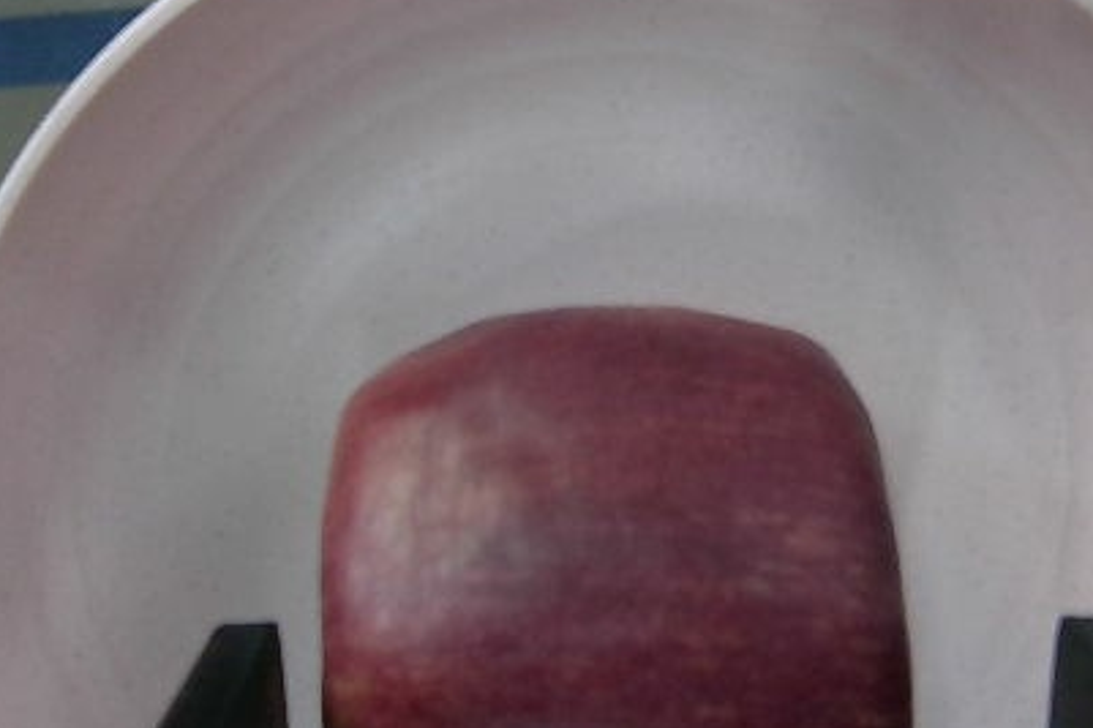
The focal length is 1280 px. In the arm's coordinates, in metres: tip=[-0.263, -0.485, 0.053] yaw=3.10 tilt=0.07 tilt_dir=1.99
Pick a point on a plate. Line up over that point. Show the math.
Plate: at (742, 77)
Going straight down, the gripper lands at: (664, 656)
Error right in the picture ≈ 0.014 m
Error up in the picture ≈ 0.069 m
Picture right, in the arm's axes = (cos(yaw), sin(yaw)) = (cos(3.10), sin(3.10)) = (-0.999, 0.042)
Picture up, in the arm's axes = (-sin(yaw), cos(yaw)) = (-0.042, -0.999)
Move = error right × picture right + error up × picture up = 0.014 × (-0.999, 0.042) + 0.069 × (-0.042, -0.999) = (-0.017, -0.068) m
Goal = tip + move = (-0.263, -0.485) + (-0.017, -0.068) = (-0.280, -0.553) m
Distance to move = √((-0.017)² + (-0.068)²) = 0.070 m
Lined up before the move (within 0.02 m)? 0.070 ≥ 0.02, so no
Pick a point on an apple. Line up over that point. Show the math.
Apple: at (614, 631)
Going straight down, the gripper lands at: (664, 656)
Error right in the picture ≈ -0.008 m
Error up in the picture ≈ 0.020 m
Picture right, in the arm's axes = (cos(yaw), sin(yaw)) = (cos(3.10), sin(3.10)) = (-0.999, 0.042)
Picture up, in the arm's axes = (-sin(yaw), cos(yaw)) = (-0.042, -0.999)
Move = error right × picture right + error up × picture up = -0.008 × (-0.999, 0.042) + 0.020 × (-0.042, -0.999) = (0.007, -0.020) m
Goal = tip + move = (-0.263, -0.485) + (0.007, -0.020) = (-0.256, -0.505) m
Distance to move = √(0.007² + (-0.020)²) = 0.021 m
Lined up before the move (within 0.02 m)? 0.021 ≥ 0.02, so no
